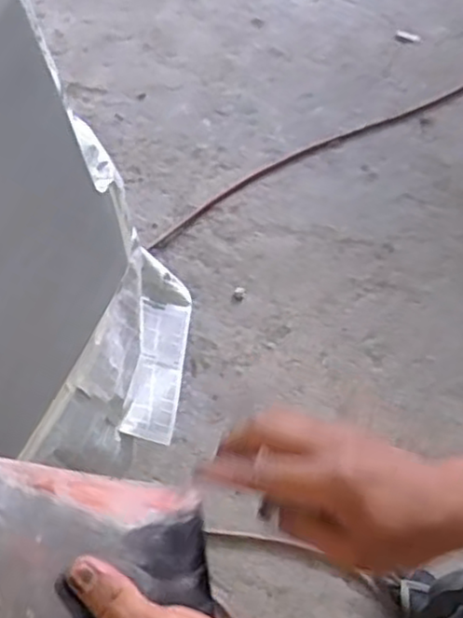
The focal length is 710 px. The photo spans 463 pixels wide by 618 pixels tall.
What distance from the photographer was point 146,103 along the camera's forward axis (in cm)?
205.8

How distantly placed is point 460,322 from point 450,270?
0.16 m

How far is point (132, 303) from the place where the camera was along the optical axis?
1233mm

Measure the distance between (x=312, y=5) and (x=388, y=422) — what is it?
144.2 centimetres

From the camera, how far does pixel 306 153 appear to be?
6.734ft

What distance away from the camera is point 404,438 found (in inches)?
63.40

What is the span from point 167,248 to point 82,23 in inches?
33.37

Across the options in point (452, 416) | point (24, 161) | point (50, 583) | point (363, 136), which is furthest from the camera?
point (363, 136)

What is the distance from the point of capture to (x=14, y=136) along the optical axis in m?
0.80

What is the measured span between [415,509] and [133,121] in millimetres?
1795

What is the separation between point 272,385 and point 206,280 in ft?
1.09

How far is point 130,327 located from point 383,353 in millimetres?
718

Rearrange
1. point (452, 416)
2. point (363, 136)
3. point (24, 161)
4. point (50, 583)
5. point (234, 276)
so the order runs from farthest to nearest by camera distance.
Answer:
point (363, 136) > point (234, 276) > point (452, 416) > point (24, 161) > point (50, 583)

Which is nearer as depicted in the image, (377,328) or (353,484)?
(353,484)

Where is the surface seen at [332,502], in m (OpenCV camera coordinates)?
(0.054, 0.103, 0.370)

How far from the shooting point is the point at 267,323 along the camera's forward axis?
5.660 feet

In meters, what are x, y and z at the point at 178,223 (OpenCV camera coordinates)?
(-0.139, -0.222, 1.872)

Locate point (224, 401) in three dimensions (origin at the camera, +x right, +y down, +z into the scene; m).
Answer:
(-0.017, 0.207, 1.569)

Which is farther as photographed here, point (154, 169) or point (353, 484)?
point (154, 169)

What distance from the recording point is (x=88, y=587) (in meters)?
0.34

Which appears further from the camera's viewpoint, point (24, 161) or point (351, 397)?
point (351, 397)

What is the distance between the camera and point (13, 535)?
1.134ft

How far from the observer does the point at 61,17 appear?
218.3cm
